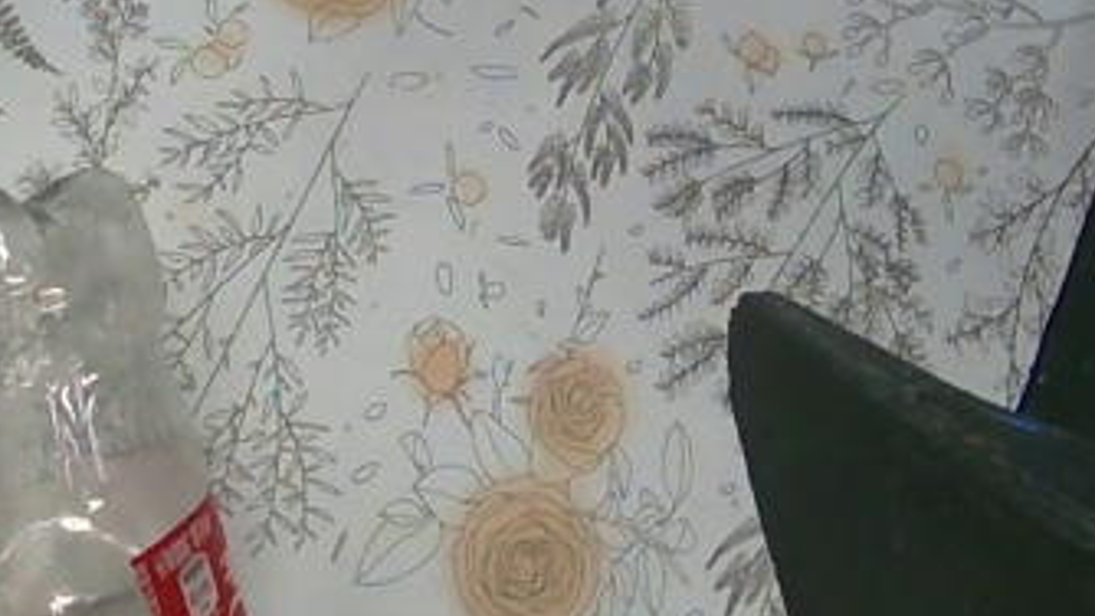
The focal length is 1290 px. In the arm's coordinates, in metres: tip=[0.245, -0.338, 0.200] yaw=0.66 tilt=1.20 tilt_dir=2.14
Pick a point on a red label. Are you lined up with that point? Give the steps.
Red label: pixel (185, 575)
Going straight down, the gripper lands at: (202, 457)
Offset right in the picture ≈ -0.007 m
Offset up in the picture ≈ -0.027 m
Picture right, in the arm's axes = (cos(yaw), sin(yaw)) = (cos(0.66), sin(0.66)) = (0.790, 0.613)
Picture up, in the arm's axes = (-sin(yaw), cos(yaw)) = (-0.613, 0.790)
Move = offset right × picture right + offset up × picture up = -0.007 × (0.790, 0.613) + (-0.027) × (-0.613, 0.790) = (0.011, -0.026) m
Goal = tip + move = (0.245, -0.338) + (0.011, -0.026) = (0.256, -0.364) m
Length of the move = √(0.011² + (-0.026)²) = 0.028 m
Lined up (within 0.02 m)? 0.028 ≥ 0.02, so no
